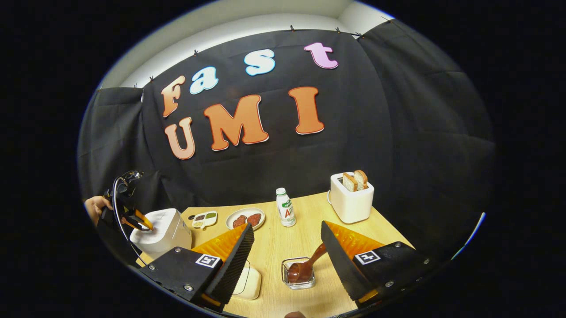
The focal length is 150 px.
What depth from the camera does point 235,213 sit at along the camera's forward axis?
67.1 centimetres

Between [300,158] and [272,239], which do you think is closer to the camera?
[272,239]

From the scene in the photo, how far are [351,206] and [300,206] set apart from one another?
309 mm

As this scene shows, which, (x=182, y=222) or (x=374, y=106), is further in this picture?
(x=374, y=106)

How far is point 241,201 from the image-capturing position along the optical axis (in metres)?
0.86

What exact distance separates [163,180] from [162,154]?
0.713ft

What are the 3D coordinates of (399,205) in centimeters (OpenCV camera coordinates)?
(77.1, 32.7, 66.3)

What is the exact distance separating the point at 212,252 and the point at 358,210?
486mm

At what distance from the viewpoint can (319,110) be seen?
713mm

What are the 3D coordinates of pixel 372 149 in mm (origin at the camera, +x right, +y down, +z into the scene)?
(551, -87, 754)

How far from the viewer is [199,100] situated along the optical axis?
2.219ft

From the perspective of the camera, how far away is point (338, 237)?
0.10 meters

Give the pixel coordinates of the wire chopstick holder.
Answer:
[298, 274]

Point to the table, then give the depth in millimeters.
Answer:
(283, 247), 415 millimeters

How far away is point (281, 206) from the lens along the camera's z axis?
51.4cm

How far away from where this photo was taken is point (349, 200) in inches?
16.71

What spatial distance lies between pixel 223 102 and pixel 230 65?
0.29m

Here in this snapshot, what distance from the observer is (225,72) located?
63.4 centimetres

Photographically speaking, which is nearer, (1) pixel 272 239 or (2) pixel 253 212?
(1) pixel 272 239

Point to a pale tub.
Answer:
(247, 282)
